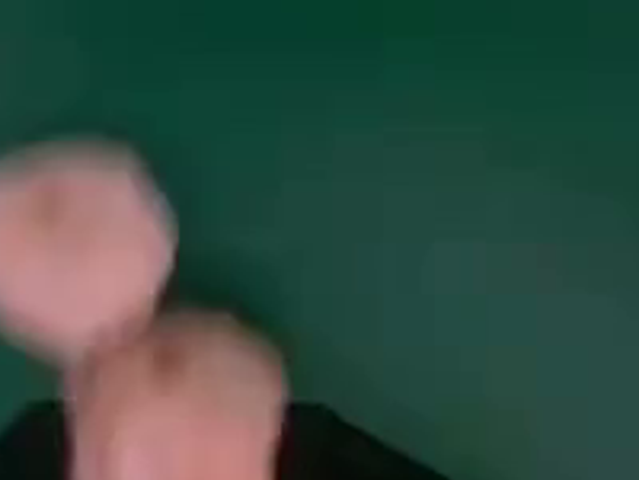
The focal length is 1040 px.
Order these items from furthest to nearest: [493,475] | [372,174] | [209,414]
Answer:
[493,475] → [372,174] → [209,414]

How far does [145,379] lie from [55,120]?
51mm

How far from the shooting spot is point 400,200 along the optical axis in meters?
0.191

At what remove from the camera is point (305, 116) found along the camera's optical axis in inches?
7.26

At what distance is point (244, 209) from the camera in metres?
0.190

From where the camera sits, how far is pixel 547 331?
0.201 metres

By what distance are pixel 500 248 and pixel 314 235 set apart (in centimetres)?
3.2

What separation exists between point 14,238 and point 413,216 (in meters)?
0.071

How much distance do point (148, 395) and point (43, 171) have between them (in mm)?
42

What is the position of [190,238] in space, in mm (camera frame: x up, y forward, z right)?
(0, 192, -24)

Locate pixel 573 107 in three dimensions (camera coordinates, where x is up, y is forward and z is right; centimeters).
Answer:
(2.2, 18.6, 4.0)

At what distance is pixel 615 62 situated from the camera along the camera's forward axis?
7.23 inches

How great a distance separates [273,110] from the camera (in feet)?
0.603

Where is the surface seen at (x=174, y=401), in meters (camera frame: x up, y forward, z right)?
(-0.026, 0.166, -0.023)

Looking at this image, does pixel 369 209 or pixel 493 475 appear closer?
pixel 369 209

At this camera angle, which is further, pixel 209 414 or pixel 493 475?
pixel 493 475

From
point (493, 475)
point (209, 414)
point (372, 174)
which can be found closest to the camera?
point (209, 414)

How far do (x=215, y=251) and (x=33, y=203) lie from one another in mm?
37

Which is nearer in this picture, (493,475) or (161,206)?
(161,206)

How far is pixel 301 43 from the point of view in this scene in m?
0.180

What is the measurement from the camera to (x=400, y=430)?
0.209m

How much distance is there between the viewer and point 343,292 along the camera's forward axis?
7.76 inches

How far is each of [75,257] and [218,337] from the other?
0.090 ft
